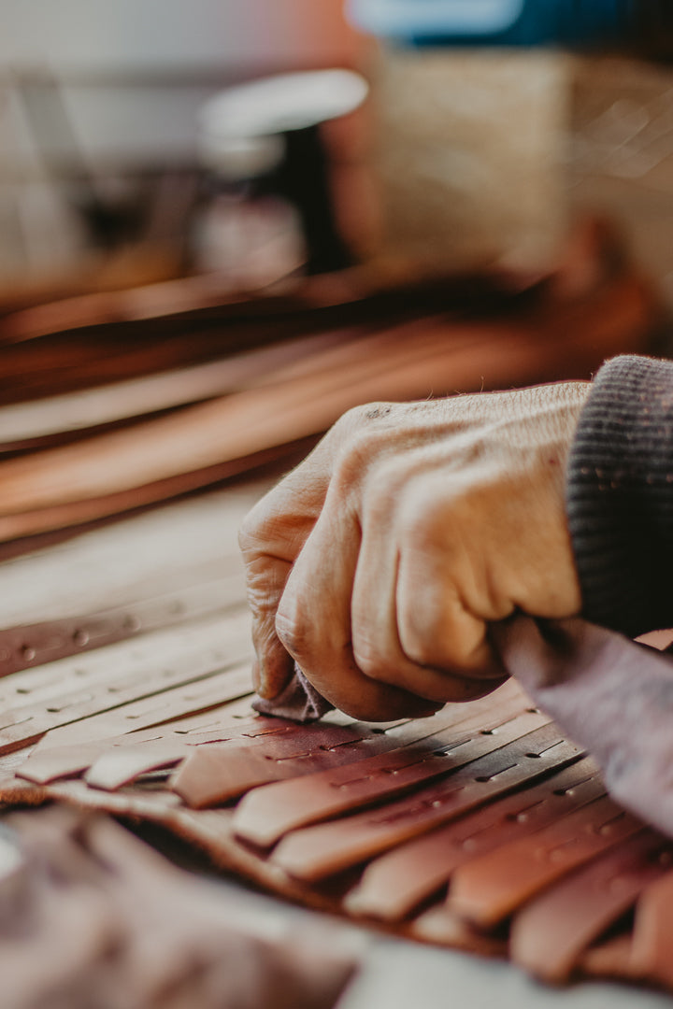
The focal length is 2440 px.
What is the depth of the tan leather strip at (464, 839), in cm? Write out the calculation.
Opposite edges: (351, 913), (593, 762)
Real size ≈ 8.0 cm
Size in pixels = sqrt((593 - 351)^2 + (913 - 762)^2) = 285 px
Distance = focal length * real size / size in pixels = 2440 * 8.0 / 285 = 68.5 cm
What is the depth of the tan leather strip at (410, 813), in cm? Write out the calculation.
Opposite edges: (280, 867), (569, 745)
Real size ≈ 9.0 cm
Size in pixels = sqrt((569 - 280)^2 + (867 - 745)^2) = 314 px
Distance = focal length * real size / size in pixels = 2440 * 9.0 / 314 = 69.9 cm
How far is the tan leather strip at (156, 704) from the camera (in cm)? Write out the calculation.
Opposite edges: (31, 751), (251, 678)
Real size ≈ 7.7 cm
Size in pixels = sqrt((251 - 31)^2 + (751 - 678)^2) = 232 px
Distance = focal length * real size / size in pixels = 2440 * 7.7 / 232 = 81.0 cm
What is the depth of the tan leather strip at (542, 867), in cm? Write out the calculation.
Opposite edges: (453, 913), (617, 806)
Real size ≈ 5.4 cm
Size in pixels = sqrt((617 - 453)^2 + (913 - 806)^2) = 196 px
Distance = focal length * real size / size in pixels = 2440 * 5.4 / 196 = 67.2 cm
